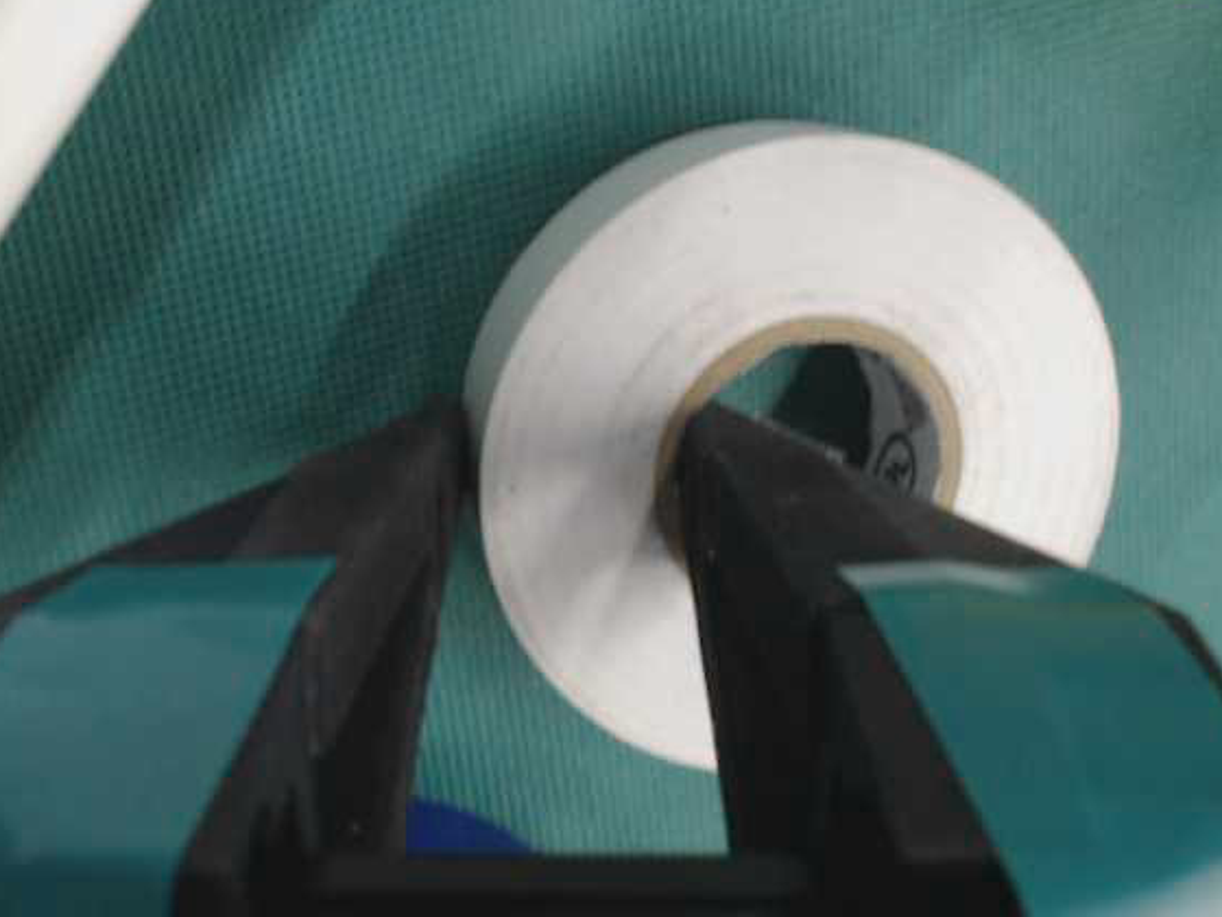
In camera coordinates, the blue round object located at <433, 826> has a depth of 18 cm.
